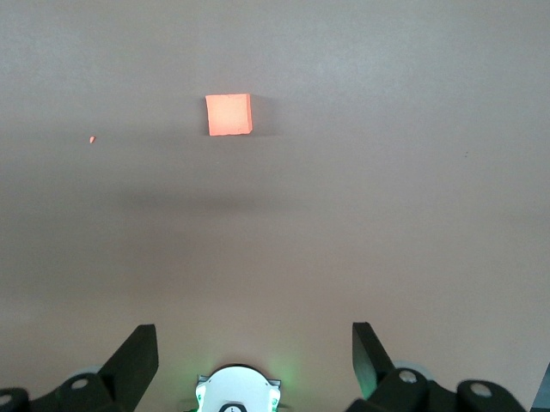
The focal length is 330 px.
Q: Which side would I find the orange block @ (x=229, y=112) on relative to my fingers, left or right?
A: Left
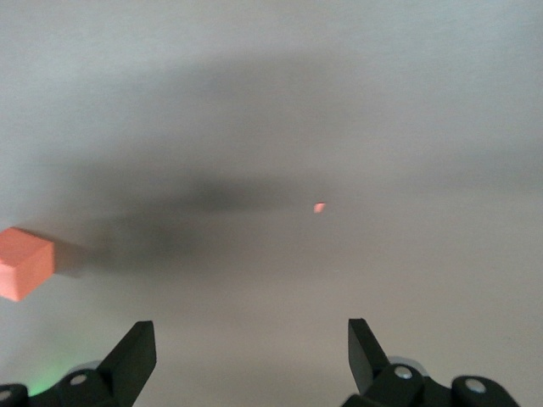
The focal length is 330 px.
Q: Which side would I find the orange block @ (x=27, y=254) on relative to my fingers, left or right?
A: Left
